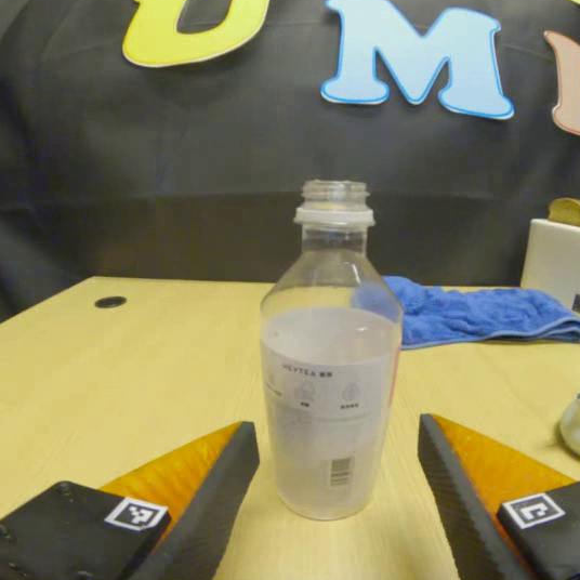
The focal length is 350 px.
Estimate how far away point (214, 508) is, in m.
0.079
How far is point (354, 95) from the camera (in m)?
0.540
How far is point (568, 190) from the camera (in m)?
0.598
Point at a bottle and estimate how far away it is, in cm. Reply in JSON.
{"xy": [331, 308], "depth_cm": 12.9}
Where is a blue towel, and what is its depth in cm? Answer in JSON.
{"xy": [518, 314], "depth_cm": 45.1}
